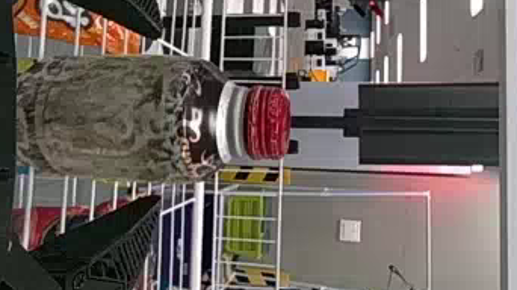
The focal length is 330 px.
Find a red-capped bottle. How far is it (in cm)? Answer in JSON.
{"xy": [121, 117], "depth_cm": 13.9}
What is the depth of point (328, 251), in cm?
193.5
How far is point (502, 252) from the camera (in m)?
0.34
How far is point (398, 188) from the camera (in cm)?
191.0
